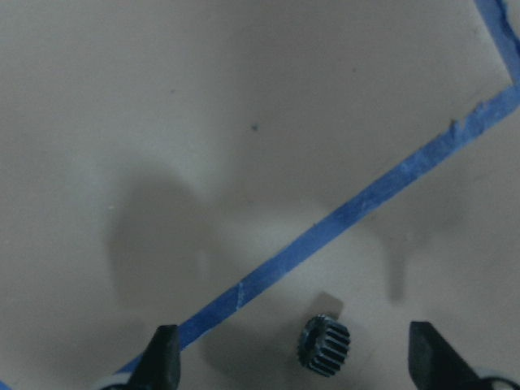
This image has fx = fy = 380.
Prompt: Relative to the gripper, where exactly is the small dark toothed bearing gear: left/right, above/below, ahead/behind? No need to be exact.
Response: 12 mm right, then 1 mm down, then 8 mm back

